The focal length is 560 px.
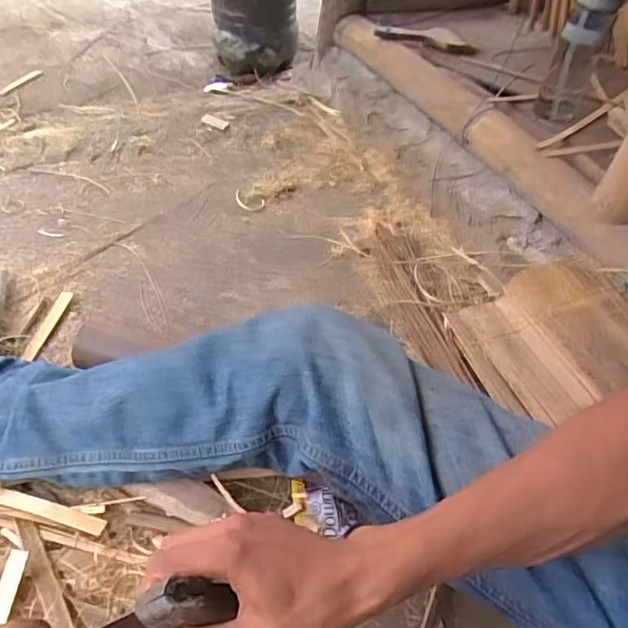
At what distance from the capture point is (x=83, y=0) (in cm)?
175.3

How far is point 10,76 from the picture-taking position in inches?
51.98

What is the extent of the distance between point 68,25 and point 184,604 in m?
1.72

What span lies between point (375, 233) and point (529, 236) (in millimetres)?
253

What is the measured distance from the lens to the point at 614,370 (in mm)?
709

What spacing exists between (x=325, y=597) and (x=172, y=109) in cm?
118.1

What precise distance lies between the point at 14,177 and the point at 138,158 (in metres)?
0.23

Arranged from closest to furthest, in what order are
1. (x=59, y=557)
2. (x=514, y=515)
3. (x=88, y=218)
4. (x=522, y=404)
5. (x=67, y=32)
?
(x=514, y=515), (x=59, y=557), (x=522, y=404), (x=88, y=218), (x=67, y=32)

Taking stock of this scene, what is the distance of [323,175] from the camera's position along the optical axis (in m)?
1.13

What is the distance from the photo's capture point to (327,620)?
0.34 metres

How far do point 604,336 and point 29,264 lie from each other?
832 millimetres

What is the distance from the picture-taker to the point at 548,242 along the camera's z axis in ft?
2.92

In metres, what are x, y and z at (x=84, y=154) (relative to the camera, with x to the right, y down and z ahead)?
(-0.449, -0.312, 1.071)

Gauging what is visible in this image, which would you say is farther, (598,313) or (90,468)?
(598,313)

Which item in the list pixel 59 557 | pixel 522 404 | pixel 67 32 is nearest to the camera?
pixel 59 557

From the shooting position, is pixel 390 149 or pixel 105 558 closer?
pixel 105 558

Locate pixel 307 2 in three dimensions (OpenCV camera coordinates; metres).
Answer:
(-0.025, -1.116, 1.968)

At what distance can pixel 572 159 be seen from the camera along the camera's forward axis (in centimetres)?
88.1

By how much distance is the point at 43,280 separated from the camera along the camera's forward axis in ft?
2.77

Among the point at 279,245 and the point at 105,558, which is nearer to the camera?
the point at 105,558

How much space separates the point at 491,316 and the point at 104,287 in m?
0.58

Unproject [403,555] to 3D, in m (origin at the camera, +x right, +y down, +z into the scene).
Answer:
(0.055, 0.148, 0.354)

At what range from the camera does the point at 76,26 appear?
1555mm
